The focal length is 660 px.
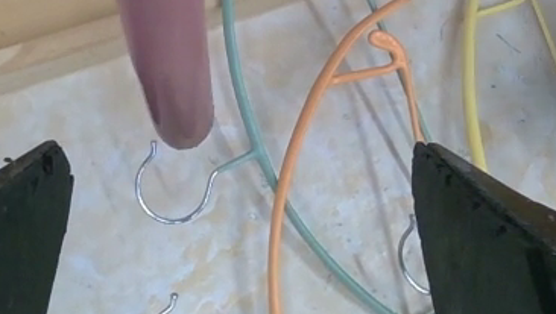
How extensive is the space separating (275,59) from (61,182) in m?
0.352

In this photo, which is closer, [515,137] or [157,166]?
[157,166]

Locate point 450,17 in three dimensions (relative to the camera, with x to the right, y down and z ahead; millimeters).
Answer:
(136, -111, 518)

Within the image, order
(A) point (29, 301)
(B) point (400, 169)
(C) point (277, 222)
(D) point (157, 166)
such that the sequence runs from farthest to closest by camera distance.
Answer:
(B) point (400, 169), (D) point (157, 166), (C) point (277, 222), (A) point (29, 301)

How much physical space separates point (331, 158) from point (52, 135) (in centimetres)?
19.8

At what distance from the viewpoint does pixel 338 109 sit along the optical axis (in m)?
0.489

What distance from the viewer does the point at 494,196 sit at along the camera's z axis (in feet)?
0.368

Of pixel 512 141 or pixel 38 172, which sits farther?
pixel 512 141

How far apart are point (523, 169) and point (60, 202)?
44.1 cm

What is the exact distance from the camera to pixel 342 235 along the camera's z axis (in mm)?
479

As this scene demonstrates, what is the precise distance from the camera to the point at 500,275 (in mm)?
105

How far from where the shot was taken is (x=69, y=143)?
0.445 metres

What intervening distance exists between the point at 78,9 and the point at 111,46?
0.164 feet

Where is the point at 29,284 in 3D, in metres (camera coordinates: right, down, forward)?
(-0.046, 0.023, 0.122)

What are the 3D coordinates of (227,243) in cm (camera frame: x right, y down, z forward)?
(-3.6, 5.8, 46.1)

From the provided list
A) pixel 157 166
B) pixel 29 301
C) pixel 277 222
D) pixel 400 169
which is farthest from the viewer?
pixel 400 169

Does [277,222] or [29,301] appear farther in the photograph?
[277,222]

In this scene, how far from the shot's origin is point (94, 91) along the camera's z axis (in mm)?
453

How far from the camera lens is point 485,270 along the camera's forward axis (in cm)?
11.0

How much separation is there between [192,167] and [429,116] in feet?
0.600

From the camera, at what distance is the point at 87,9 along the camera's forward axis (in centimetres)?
45.2

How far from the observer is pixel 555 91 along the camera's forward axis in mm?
529

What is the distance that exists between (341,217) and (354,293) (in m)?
0.052
